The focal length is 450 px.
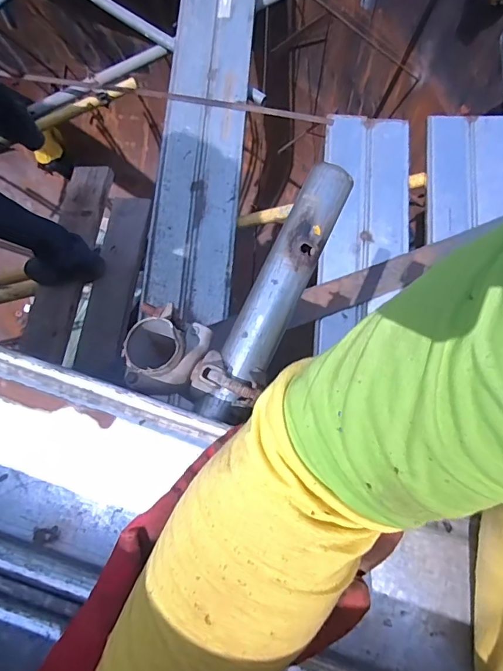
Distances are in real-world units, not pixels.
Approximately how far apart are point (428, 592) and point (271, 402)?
0.206 metres

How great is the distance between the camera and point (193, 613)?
0.862 ft

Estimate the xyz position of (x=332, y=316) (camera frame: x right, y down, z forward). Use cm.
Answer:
(26.0, -6.6, 141.6)

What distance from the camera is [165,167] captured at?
61.84 inches

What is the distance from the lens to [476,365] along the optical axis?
17.9 centimetres

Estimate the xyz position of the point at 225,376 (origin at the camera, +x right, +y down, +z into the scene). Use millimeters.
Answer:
(-21, 34, 400)

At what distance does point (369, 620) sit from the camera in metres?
0.343

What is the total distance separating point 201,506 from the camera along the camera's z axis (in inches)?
10.79

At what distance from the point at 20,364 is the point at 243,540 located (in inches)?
9.02

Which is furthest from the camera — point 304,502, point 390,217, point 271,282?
point 390,217

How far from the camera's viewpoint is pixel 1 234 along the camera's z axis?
1.317 metres

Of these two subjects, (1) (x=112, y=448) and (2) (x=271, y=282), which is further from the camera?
(2) (x=271, y=282)

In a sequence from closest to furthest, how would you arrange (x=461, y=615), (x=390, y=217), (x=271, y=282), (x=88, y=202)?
(x=461, y=615), (x=271, y=282), (x=390, y=217), (x=88, y=202)

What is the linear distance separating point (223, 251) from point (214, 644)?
1.315 metres

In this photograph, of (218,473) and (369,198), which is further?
(369,198)

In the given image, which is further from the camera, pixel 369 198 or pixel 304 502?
pixel 369 198

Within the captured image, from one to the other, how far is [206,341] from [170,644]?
0.233 meters

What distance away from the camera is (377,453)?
0.220 m

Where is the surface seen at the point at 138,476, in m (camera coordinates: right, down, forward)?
(-0.085, 0.106, 0.362)

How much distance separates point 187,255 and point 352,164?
640 millimetres

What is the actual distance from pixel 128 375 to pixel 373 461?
0.249 m

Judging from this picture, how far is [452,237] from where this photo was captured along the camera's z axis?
4.658 ft

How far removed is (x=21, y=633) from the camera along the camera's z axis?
344 millimetres
